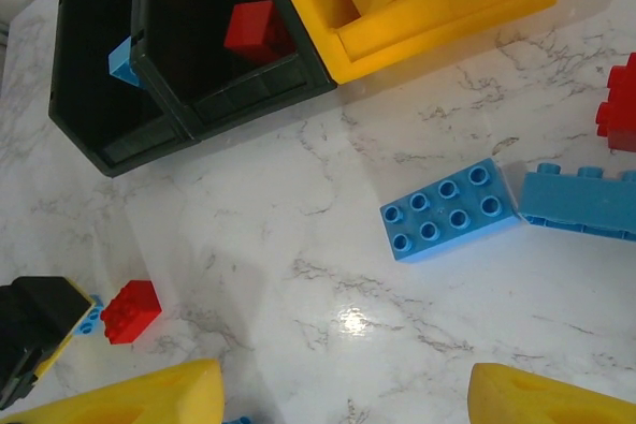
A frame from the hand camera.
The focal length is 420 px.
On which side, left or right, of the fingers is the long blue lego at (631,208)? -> right
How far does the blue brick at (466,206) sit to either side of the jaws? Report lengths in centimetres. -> 5.8 right
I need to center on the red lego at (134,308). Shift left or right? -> left
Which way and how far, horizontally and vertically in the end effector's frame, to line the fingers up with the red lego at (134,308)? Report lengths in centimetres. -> 17.0 left, 13.2 down
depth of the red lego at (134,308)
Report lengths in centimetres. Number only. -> 33.6
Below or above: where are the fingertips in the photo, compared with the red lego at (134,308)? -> below
